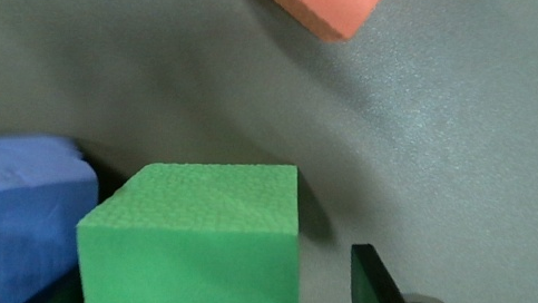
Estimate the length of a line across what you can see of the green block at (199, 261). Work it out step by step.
True size ≈ 5.6 cm
Edges: (80, 261), (297, 261)
Size in the image = 297 - 80 = 217 px
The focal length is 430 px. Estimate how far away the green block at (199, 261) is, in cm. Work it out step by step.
Distance = focal length * true size / size in the image = 430 * 5.6 / 217 = 11.1 cm
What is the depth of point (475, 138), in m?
0.160
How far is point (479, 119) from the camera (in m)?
0.159
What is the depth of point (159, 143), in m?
0.170
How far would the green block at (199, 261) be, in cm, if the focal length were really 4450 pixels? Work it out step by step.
Distance = focal length * true size / size in the image = 4450 * 5.6 / 217 = 114.8 cm
